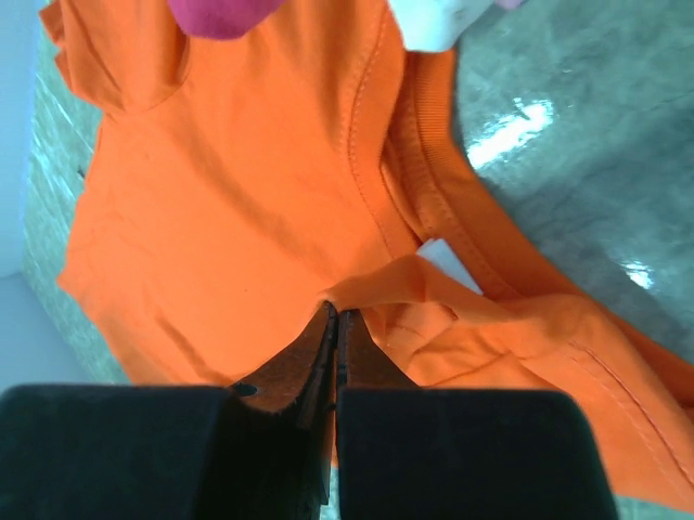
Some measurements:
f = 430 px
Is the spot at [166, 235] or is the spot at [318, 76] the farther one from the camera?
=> spot at [166, 235]
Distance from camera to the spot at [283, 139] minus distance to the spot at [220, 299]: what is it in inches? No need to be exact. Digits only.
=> -4
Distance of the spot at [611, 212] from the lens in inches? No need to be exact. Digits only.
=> 6
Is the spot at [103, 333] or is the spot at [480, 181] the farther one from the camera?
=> spot at [103, 333]
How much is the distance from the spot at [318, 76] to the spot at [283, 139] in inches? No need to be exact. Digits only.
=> 2
